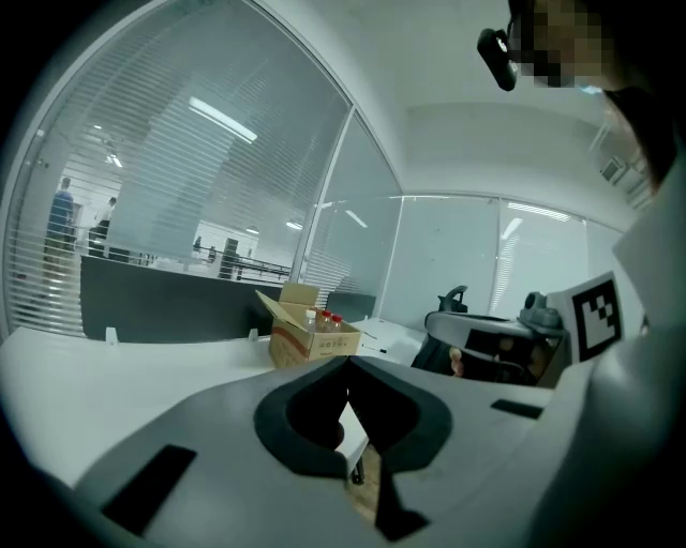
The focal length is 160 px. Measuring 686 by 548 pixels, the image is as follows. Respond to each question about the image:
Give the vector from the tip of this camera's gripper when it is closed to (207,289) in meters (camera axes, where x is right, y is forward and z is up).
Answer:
(-0.489, 0.351, 0.003)

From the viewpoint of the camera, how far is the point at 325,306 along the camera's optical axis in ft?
3.501

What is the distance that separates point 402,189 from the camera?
1.838 metres

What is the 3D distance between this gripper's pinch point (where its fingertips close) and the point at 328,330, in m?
0.503

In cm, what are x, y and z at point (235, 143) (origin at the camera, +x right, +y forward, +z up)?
(-43.5, 45.7, 51.9)

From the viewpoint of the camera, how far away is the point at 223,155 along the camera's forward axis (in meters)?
0.442

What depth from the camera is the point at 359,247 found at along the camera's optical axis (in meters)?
1.293

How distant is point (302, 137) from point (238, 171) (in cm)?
41.0

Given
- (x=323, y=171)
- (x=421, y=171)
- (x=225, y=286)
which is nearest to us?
(x=225, y=286)

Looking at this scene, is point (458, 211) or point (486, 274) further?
point (458, 211)

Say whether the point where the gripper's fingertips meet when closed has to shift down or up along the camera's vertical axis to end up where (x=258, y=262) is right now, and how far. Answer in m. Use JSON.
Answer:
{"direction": "up", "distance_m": 0.109}

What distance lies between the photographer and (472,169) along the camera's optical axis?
1.475 metres

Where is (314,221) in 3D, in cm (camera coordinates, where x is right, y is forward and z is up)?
(-17.0, 84.7, 29.5)

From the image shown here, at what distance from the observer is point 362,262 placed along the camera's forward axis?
1382 mm

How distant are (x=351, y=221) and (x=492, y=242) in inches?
60.56

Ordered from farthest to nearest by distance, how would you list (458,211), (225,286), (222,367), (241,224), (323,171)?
(458,211), (323,171), (241,224), (225,286), (222,367)

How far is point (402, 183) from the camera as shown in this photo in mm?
1790

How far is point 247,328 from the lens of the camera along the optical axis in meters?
0.609

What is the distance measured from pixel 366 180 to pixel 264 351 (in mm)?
1341

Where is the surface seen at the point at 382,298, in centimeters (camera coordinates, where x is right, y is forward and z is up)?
(42.2, 183.9, -26.9)

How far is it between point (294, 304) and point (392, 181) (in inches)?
66.16

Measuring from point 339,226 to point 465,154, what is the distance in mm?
2074

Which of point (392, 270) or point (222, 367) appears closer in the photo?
point (222, 367)

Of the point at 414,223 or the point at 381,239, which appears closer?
the point at 381,239

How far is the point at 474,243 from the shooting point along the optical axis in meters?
1.447

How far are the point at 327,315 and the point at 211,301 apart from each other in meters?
0.429

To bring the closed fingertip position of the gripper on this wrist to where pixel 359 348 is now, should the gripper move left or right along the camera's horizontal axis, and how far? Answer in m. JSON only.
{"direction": "right", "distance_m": 0.069}
